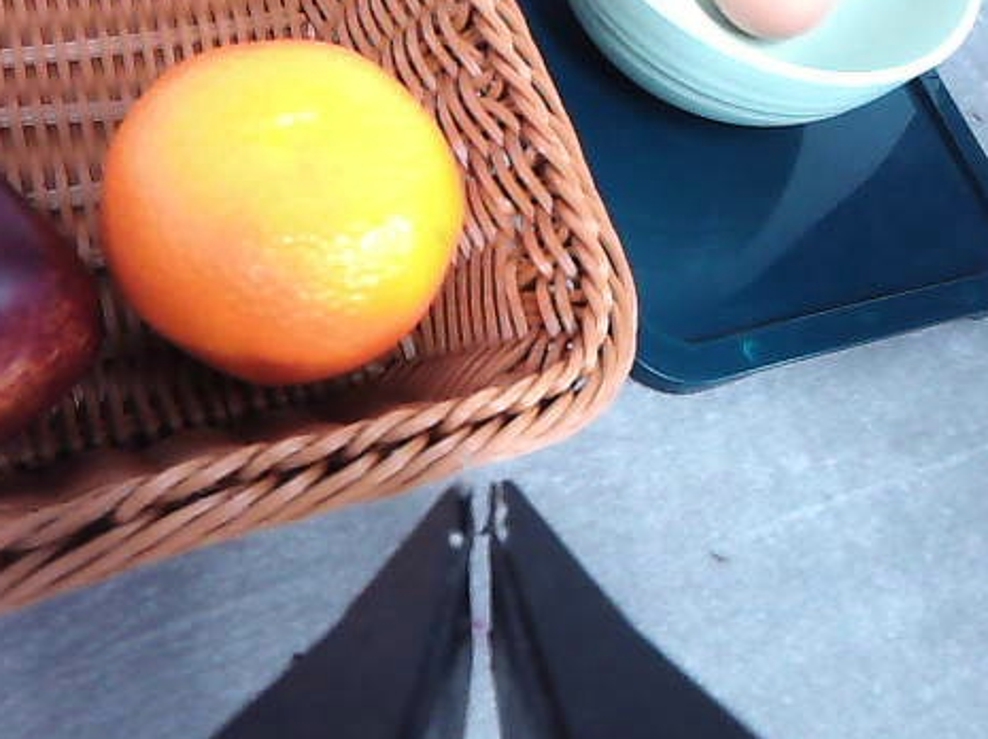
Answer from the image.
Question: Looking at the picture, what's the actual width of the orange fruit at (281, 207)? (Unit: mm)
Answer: About 73 mm.

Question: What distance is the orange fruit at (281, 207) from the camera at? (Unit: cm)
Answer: About 18.8 cm.

